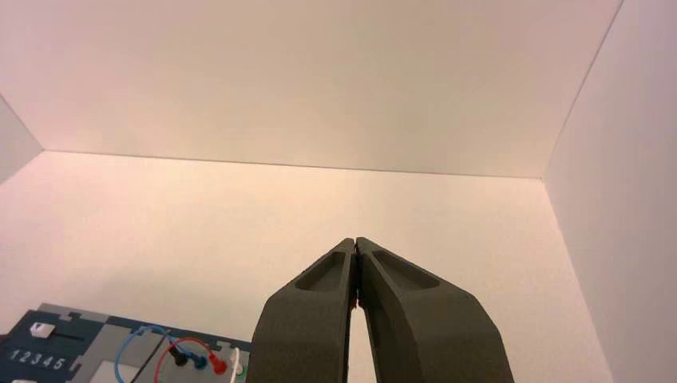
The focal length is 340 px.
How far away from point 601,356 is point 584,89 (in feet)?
1.226

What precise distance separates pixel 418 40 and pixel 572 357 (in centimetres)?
47.8

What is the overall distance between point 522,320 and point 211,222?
52.3 centimetres

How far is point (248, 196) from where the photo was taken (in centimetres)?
66.2

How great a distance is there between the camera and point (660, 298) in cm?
36.5

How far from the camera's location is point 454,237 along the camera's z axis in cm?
56.5

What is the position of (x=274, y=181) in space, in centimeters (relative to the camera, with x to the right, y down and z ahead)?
(-12.5, -2.3, 69.0)

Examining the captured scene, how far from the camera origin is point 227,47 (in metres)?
0.564

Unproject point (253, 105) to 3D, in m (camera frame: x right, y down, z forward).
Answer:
(-0.154, -0.163, 0.634)

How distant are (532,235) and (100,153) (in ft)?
3.027

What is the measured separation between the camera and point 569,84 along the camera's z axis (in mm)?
516

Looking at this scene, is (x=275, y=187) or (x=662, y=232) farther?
(x=275, y=187)

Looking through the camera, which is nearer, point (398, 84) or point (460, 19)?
point (460, 19)

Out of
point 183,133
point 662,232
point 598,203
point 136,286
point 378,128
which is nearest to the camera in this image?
point 662,232

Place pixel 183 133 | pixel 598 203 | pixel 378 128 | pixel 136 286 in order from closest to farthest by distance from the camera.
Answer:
1. pixel 598 203
2. pixel 136 286
3. pixel 378 128
4. pixel 183 133

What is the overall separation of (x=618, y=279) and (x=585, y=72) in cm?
30.0

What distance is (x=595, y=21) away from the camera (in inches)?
17.94

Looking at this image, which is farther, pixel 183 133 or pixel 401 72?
pixel 183 133

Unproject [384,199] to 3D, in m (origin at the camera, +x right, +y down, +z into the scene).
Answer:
(0.090, 0.012, 0.635)

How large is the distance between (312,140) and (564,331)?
503 mm

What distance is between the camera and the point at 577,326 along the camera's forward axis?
45.1 cm

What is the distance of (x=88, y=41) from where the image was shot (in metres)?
0.598

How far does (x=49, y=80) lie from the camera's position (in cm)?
67.0
